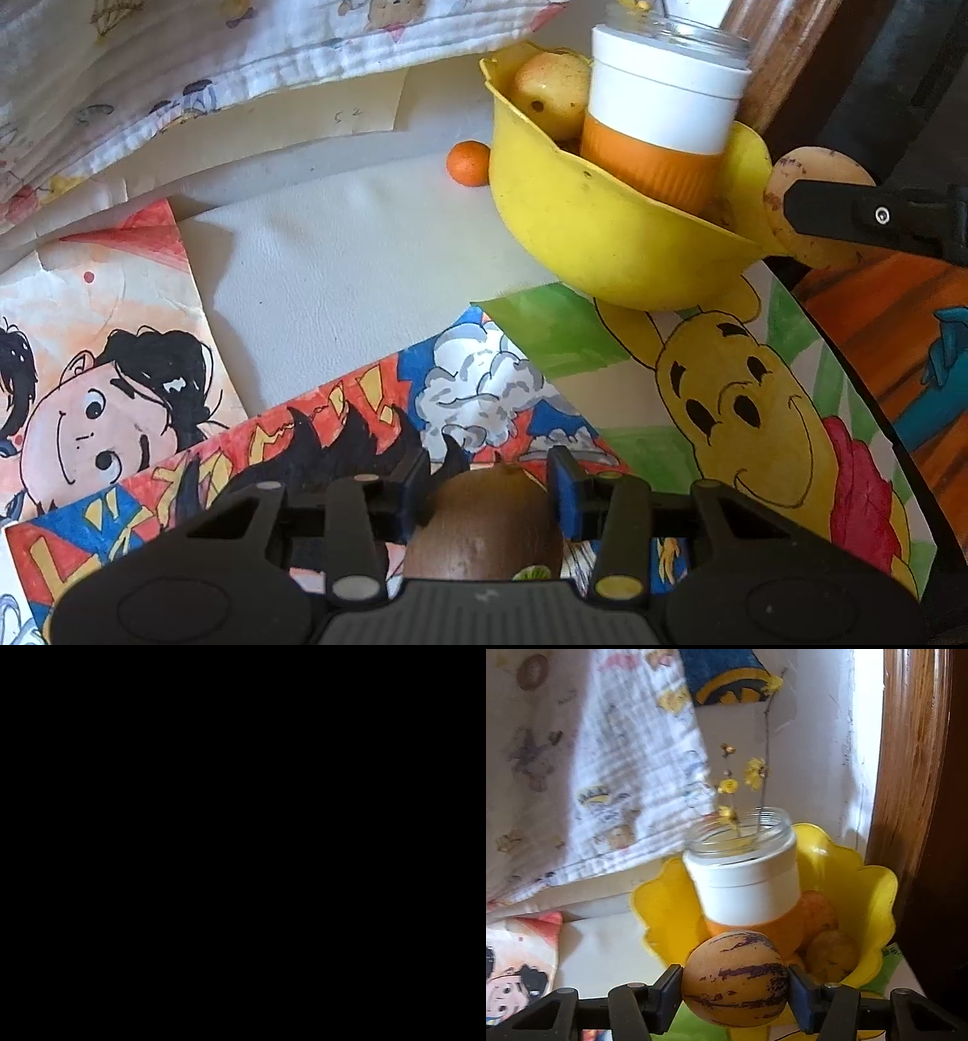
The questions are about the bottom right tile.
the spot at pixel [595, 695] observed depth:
25.4 centimetres
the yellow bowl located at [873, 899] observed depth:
26.3 centimetres
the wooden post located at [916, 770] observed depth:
22.8 centimetres
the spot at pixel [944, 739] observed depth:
20.0 centimetres
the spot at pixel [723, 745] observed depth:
28.6 centimetres
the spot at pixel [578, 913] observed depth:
39.8 centimetres
